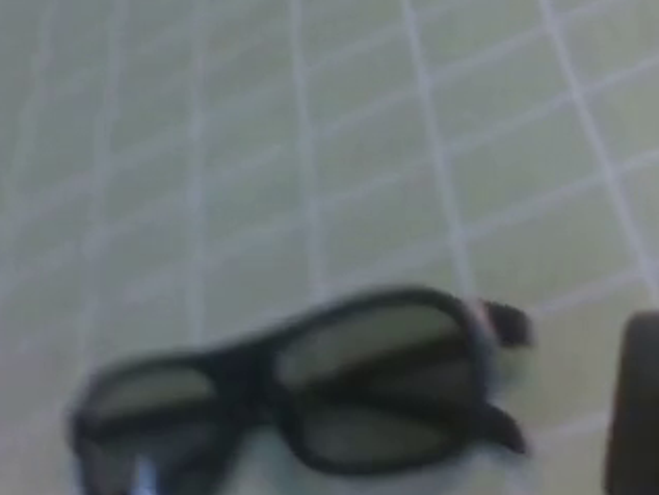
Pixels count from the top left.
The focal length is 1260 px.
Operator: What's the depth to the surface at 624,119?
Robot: 16.2 in
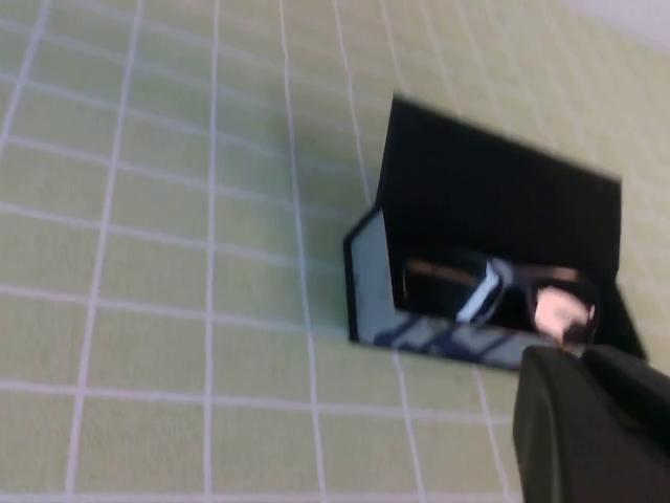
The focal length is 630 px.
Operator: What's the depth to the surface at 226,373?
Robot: 10.6 in
